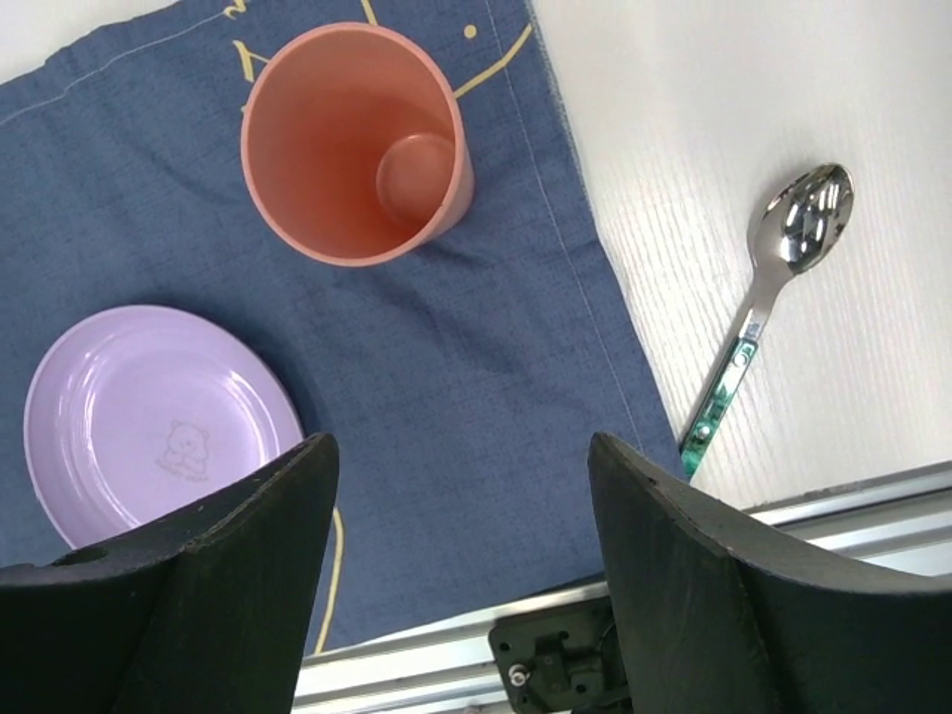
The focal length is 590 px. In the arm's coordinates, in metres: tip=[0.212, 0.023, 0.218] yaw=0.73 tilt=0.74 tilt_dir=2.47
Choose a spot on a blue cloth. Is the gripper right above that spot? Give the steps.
Blue cloth: pixel (464, 365)
Going straight down, the gripper lands at: (517, 345)
Offset right in the picture ~ -0.032 m
Offset up in the picture ~ -0.013 m
Picture right, in the arm's axes = (cos(yaw), sin(yaw)) = (cos(0.73), sin(0.73)) = (0.745, 0.667)
Picture up, in the arm's axes = (-sin(yaw), cos(yaw)) = (-0.667, 0.745)
Move = offset right * picture right + offset up * picture up = -0.032 * (0.745, 0.667) + (-0.013) * (-0.667, 0.745) = (-0.015, -0.031) m
Target = tip + move = (0.212, 0.023) + (-0.015, -0.031) = (0.197, -0.008) m
Distance to move = sqrt((-0.015)**2 + (-0.031)**2) = 0.034 m
Lined up (within 0.02 m)? 0.034 >= 0.02, so no
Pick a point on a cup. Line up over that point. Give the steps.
Cup: pixel (354, 156)
Going straight down, the gripper lands at: (517, 345)
Offset right in the picture ~ -0.086 m
Offset up in the picture ~ 0.103 m
Picture right, in the arm's axes = (cos(yaw), sin(yaw)) = (cos(0.73), sin(0.73)) = (0.745, 0.667)
Picture up, in the arm's axes = (-sin(yaw), cos(yaw)) = (-0.667, 0.745)
Move = offset right * picture right + offset up * picture up = -0.086 * (0.745, 0.667) + 0.103 * (-0.667, 0.745) = (-0.133, 0.019) m
Target = tip + move = (0.212, 0.023) + (-0.133, 0.019) = (0.079, 0.042) m
Distance to move = sqrt((-0.133)**2 + 0.019**2) = 0.134 m
Lined up before the move (within 0.02 m)? 0.134 >= 0.02, so no
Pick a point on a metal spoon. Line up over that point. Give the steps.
Metal spoon: pixel (801, 226)
Going straight down, the gripper lands at: (517, 345)
Offset right in the picture ~ 0.146 m
Offset up in the picture ~ 0.068 m
Picture right, in the arm's axes = (cos(yaw), sin(yaw)) = (cos(0.73), sin(0.73)) = (0.745, 0.667)
Picture up, in the arm's axes = (-sin(yaw), cos(yaw)) = (-0.667, 0.745)
Move = offset right * picture right + offset up * picture up = 0.146 * (0.745, 0.667) + 0.068 * (-0.667, 0.745) = (0.063, 0.148) m
Target = tip + move = (0.212, 0.023) + (0.063, 0.148) = (0.275, 0.171) m
Distance to move = sqrt(0.063**2 + 0.148**2) = 0.161 m
Lined up before the move (within 0.02 m)? 0.161 >= 0.02, so no
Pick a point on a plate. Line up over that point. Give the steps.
Plate: pixel (153, 409)
Going straight down, the gripper lands at: (517, 345)
Offset right in the picture ~ -0.244 m
Offset up in the picture ~ -0.050 m
Picture right, in the arm's axes = (cos(yaw), sin(yaw)) = (cos(0.73), sin(0.73)) = (0.745, 0.667)
Picture up, in the arm's axes = (-sin(yaw), cos(yaw)) = (-0.667, 0.745)
Move = offset right * picture right + offset up * picture up = -0.244 * (0.745, 0.667) + (-0.050) * (-0.667, 0.745) = (-0.148, -0.200) m
Target = tip + move = (0.212, 0.023) + (-0.148, -0.200) = (0.064, -0.177) m
Distance to move = sqrt((-0.148)**2 + (-0.200)**2) = 0.249 m
Lined up before the move (within 0.02 m)? 0.249 >= 0.02, so no
